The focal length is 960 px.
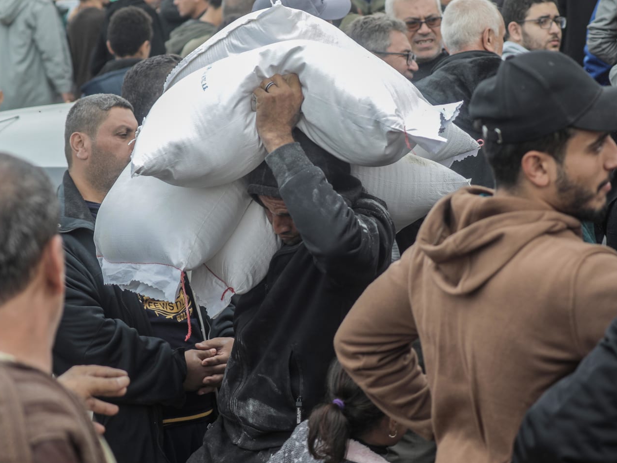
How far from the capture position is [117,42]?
24.1 ft

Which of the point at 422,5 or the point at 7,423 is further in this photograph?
the point at 422,5

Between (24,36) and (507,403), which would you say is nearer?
(507,403)

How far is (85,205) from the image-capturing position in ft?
12.7

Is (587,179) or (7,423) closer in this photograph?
(7,423)

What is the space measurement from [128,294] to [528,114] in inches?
81.3

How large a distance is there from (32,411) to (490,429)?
100cm

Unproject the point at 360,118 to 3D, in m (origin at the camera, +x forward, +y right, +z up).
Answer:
(2.78, 0.15, 0.32)

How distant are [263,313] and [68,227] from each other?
3.25 feet

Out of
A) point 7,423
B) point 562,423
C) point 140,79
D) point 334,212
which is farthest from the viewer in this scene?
point 140,79

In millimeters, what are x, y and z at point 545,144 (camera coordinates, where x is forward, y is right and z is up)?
(2055, 507, 185)

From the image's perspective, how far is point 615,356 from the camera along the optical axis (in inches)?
71.0

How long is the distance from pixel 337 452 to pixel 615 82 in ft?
8.09

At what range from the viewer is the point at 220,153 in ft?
9.41

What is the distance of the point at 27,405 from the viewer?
1.58 meters

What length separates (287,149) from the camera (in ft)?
9.33

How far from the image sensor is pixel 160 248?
3011 mm

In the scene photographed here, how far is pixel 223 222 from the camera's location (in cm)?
305

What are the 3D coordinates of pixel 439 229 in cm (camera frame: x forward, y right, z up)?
(218, 30, 0)

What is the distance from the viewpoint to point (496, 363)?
2.02 metres

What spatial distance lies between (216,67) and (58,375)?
55.6 inches

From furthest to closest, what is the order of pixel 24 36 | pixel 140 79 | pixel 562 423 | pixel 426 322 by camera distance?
pixel 24 36 > pixel 140 79 > pixel 426 322 > pixel 562 423

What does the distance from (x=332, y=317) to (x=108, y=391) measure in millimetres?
916
